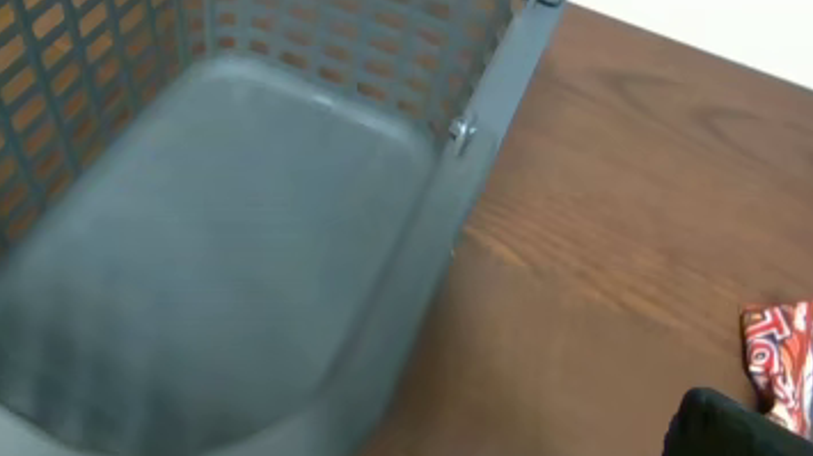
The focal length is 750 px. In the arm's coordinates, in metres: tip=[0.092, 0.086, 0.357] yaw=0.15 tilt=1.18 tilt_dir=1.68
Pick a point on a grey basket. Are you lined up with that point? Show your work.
Grey basket: at (44, 138)
Where the gripper would land, going straight down: below the picture
Offset right in the picture ≈ -0.152 m
Offset up in the picture ≈ 0.304 m
Picture right, in the arm's axes = (cos(yaw), sin(yaw)) = (cos(0.15), sin(0.15)) = (0.989, 0.149)
Picture up, in the arm's axes = (-sin(yaw), cos(yaw)) = (-0.149, 0.989)
Move = offset right × picture right + offset up × picture up = -0.152 × (0.989, 0.149) + 0.304 × (-0.149, 0.989) = (-0.196, 0.278) m
Target = tip + move = (0.092, 0.086) + (-0.196, 0.278) = (-0.104, 0.364) m
Length of the move = √((-0.196)² + 0.278²) = 0.340 m
Lined up (within 0.02 m)? 0.340 ≥ 0.02, so no
